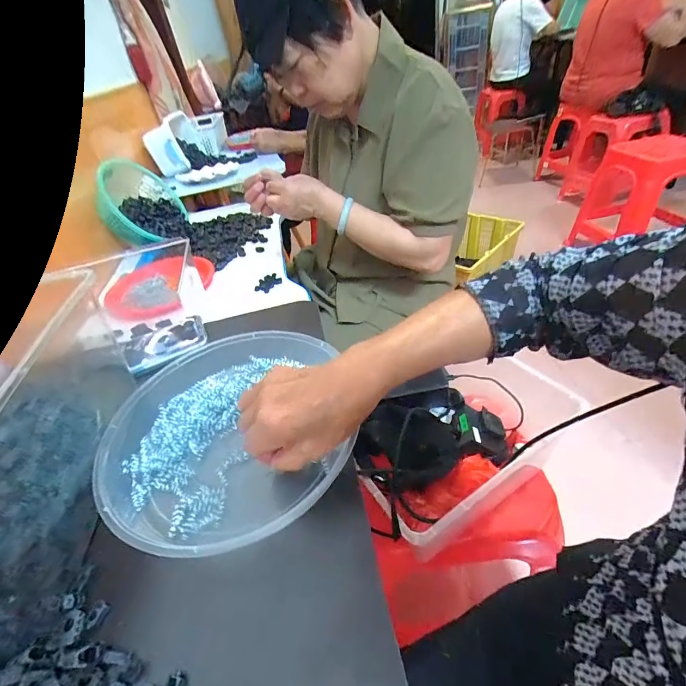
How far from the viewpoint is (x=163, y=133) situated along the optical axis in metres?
1.282

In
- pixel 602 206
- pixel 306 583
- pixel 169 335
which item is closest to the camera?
pixel 306 583

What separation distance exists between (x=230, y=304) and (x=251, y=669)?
60.8 cm

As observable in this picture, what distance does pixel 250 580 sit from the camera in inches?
12.29

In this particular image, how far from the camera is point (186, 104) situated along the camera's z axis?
1.708m

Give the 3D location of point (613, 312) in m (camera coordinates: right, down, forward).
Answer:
(0.183, -0.020, 0.252)

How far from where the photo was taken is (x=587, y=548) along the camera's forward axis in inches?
14.41

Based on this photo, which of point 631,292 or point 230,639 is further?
point 230,639

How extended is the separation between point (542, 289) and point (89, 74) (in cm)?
197.0

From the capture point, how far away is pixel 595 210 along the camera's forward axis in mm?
1946

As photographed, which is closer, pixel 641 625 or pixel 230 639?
pixel 641 625

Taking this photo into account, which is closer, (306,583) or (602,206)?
(306,583)

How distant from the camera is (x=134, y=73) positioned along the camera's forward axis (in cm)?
149.0

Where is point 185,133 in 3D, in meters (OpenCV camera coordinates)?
(-0.630, -0.841, 1.491)

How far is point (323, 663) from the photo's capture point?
27.5 centimetres

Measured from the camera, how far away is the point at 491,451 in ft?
1.875

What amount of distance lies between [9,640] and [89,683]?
56 millimetres

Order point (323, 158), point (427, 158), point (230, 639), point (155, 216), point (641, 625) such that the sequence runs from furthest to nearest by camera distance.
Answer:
1. point (155, 216)
2. point (323, 158)
3. point (427, 158)
4. point (230, 639)
5. point (641, 625)

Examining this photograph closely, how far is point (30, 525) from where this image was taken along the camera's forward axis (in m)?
0.251

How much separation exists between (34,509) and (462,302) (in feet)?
1.160

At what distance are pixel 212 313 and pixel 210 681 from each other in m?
0.588

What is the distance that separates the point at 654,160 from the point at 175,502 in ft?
7.147

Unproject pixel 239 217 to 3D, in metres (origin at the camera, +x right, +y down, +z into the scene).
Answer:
(-0.310, -0.375, 1.112)
